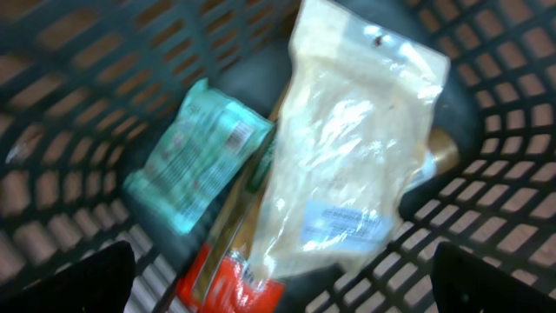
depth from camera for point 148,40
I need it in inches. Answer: 6.5 inches.
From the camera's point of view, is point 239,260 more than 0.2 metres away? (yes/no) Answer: Yes.
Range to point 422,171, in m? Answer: 0.269 metres.
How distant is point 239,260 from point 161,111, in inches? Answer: 5.9 inches.
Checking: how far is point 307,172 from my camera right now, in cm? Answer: 22.4 centimetres.
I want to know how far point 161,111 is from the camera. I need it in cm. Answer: 25.5 centimetres.
